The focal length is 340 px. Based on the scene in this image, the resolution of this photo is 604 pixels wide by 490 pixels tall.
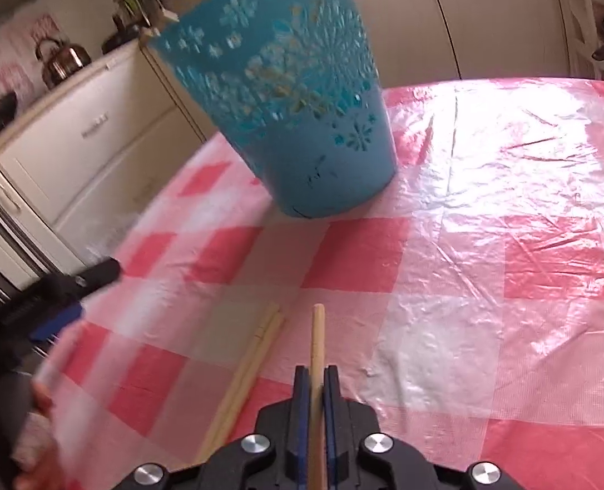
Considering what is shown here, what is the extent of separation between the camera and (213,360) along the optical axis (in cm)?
17.7

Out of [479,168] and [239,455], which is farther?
[479,168]

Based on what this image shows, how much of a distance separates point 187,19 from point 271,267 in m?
0.15

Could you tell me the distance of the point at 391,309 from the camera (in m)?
0.15

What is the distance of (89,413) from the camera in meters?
0.19

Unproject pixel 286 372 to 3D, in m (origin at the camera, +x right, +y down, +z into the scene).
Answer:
(-0.008, 0.059, 0.152)

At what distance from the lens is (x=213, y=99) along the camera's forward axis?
17.8 centimetres

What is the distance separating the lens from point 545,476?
0.07 m

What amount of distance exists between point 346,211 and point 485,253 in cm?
9.8

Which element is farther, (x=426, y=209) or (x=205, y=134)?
(x=205, y=134)

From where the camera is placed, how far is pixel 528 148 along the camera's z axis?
192 millimetres

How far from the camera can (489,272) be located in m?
0.14

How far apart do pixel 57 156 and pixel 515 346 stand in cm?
125.6

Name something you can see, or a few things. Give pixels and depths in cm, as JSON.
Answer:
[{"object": "blue cup", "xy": [295, 116], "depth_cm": 17.8}, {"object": "tabletop", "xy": [540, 311], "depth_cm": 11.6}]

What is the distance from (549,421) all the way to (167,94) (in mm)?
1565

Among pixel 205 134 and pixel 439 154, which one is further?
pixel 205 134

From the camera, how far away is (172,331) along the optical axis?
8.27 inches

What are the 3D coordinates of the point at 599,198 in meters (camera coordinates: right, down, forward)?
(0.165, -0.034, 0.137)
